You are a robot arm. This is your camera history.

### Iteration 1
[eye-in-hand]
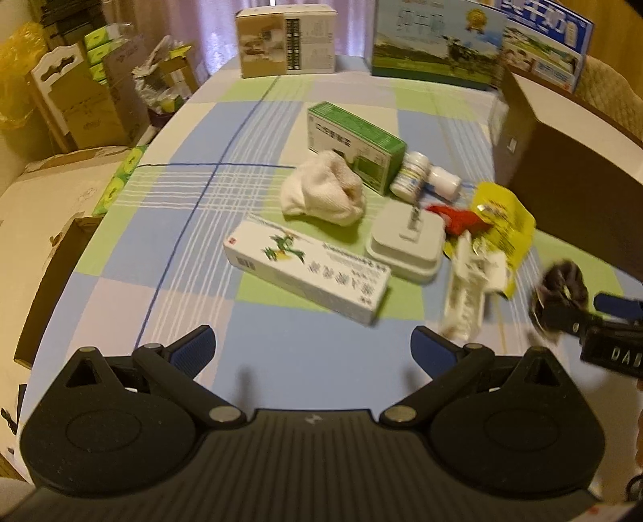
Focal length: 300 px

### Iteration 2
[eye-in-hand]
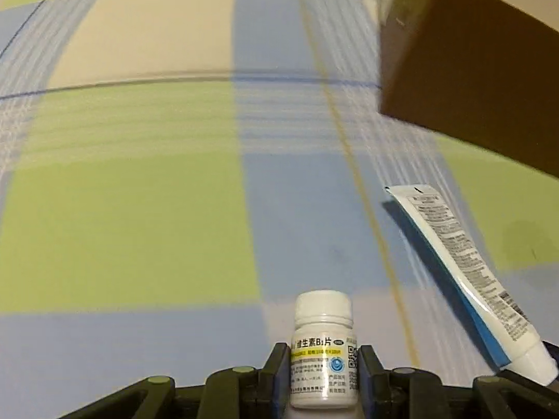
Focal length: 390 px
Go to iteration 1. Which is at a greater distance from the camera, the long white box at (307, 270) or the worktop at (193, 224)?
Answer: The worktop.
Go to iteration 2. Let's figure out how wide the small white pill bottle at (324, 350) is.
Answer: About 25 millimeters.
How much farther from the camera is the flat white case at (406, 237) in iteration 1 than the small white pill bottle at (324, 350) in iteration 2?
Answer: 85 millimeters.
